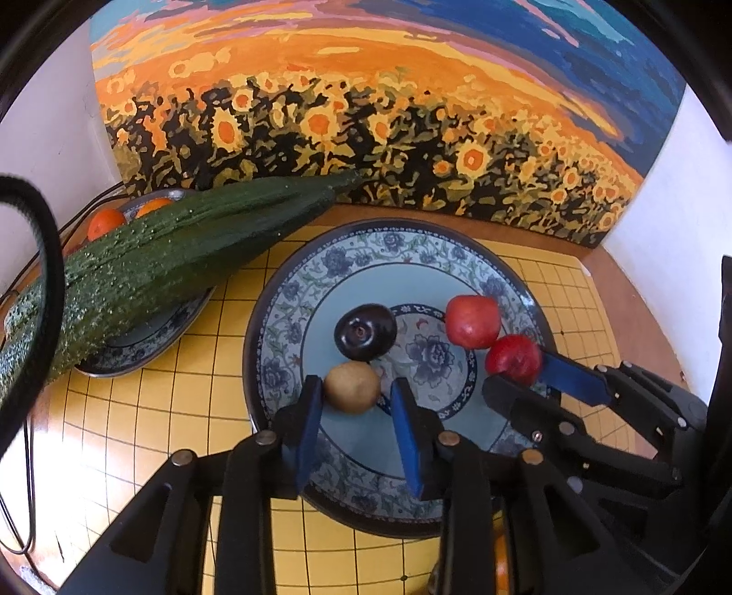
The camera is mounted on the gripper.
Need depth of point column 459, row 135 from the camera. About 15.2 centimeters.
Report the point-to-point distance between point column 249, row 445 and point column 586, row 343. About 24.1 centimeters.
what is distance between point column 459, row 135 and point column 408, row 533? About 22.7 centimeters.
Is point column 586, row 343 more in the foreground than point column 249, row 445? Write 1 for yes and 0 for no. 0
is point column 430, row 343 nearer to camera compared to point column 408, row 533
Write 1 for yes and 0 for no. 0
